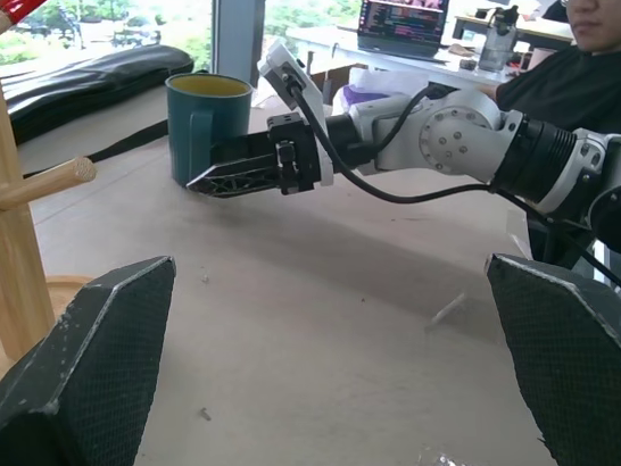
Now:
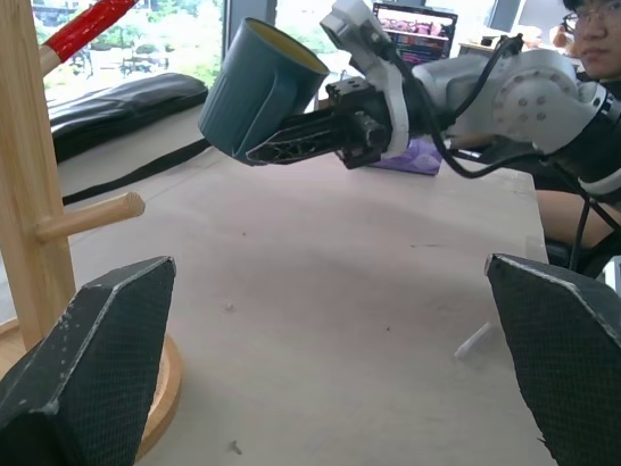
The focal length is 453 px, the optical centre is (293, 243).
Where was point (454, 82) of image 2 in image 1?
moved
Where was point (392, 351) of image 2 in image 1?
[366, 322]
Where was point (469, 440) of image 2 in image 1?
[436, 407]
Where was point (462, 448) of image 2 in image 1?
[429, 415]
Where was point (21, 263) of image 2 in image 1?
out of view
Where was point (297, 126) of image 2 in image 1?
moved
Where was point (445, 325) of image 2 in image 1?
[420, 297]
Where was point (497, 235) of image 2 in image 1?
[479, 209]
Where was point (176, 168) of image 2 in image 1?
[159, 141]
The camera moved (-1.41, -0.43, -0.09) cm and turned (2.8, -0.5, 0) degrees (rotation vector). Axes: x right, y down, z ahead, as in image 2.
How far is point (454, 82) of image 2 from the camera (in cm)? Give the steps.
In image 1: it moved, so can't triangulate
Estimated depth ≈ 31.2 cm
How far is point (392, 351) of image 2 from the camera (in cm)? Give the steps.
In image 1: (366, 322)
Lens distortion: small
Without the rotation = (366, 322) rotated by (-2.8, 0.5, 0) degrees = (371, 345)
Shift in x = 371 - 392 = -21 px
Pixels from centre = 371 - 293 = 78 px
Depth = (focal length · move right - pixels from centre · move ahead) / shift = (453 · (-1.41) - 78 · (-0.09)) / (-21) = (-638.73 - (-7.02)) / (-21) = -631.71 / (-21) = 30.1 cm
